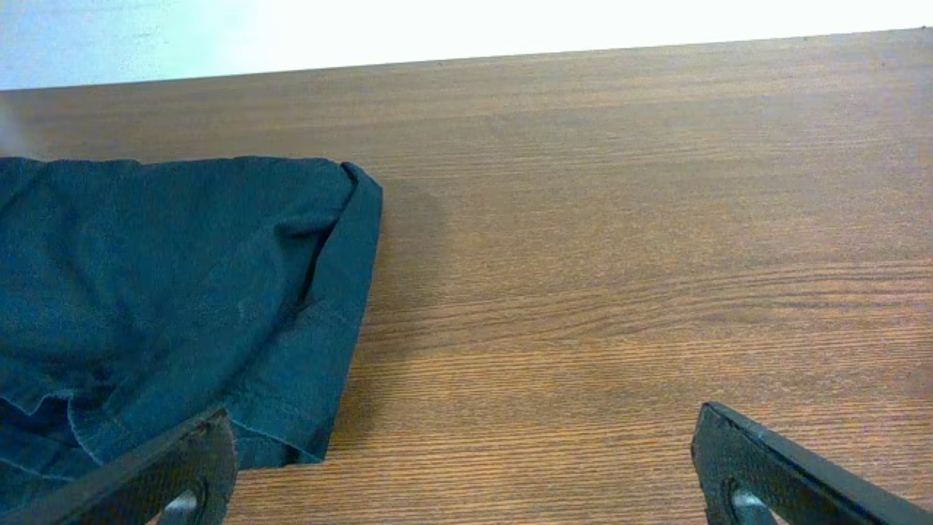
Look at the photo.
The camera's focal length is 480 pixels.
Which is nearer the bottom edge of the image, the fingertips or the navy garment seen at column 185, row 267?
The fingertips

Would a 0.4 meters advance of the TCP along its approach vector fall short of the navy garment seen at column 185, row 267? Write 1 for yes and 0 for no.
0

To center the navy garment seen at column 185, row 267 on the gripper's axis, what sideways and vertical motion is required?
Left: 0.163 meters, down: 0.050 meters

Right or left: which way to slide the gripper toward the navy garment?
Left

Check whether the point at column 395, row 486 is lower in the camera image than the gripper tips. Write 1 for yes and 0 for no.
1

